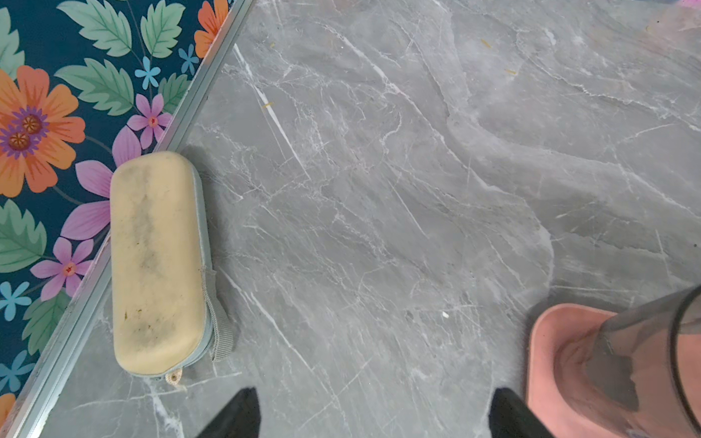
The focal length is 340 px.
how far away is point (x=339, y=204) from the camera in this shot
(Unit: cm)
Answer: 33.1 cm
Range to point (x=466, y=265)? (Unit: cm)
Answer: 29.4 cm
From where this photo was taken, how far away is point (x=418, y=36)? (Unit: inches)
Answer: 15.7 in
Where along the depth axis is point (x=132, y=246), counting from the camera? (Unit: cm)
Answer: 28.9 cm
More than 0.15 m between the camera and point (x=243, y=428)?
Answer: no
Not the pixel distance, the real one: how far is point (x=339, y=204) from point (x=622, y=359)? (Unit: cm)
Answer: 24.0 cm
